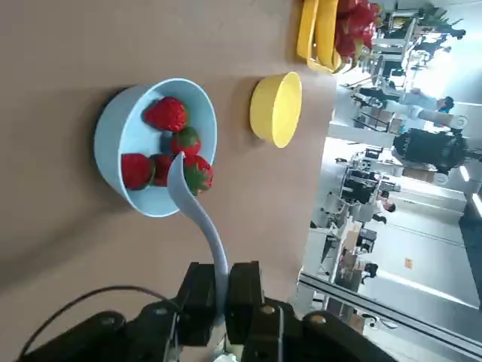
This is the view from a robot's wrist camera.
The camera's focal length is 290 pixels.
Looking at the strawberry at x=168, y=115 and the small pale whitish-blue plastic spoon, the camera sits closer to the small pale whitish-blue plastic spoon.
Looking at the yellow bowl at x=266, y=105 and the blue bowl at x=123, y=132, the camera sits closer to the blue bowl.
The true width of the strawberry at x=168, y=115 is 4 centimetres.
